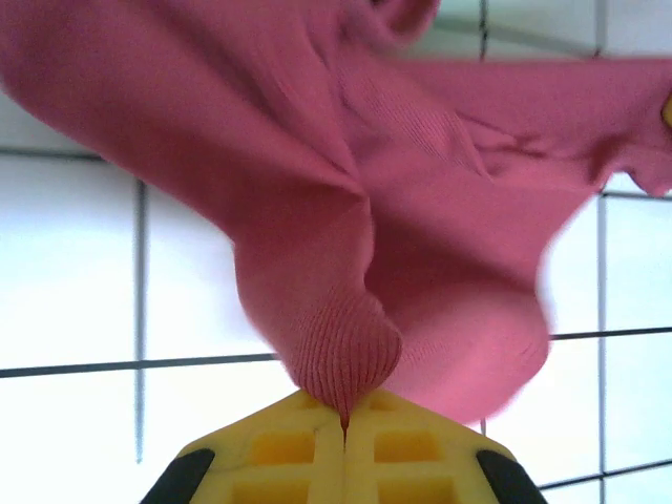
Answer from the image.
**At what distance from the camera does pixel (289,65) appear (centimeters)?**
20.4 centimeters

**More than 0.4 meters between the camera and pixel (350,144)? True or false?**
false

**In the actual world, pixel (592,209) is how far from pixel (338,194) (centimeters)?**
19.6 centimeters

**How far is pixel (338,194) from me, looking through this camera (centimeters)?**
21.2 centimeters

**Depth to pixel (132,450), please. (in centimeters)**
20.1 centimeters

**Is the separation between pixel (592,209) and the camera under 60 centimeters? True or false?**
true

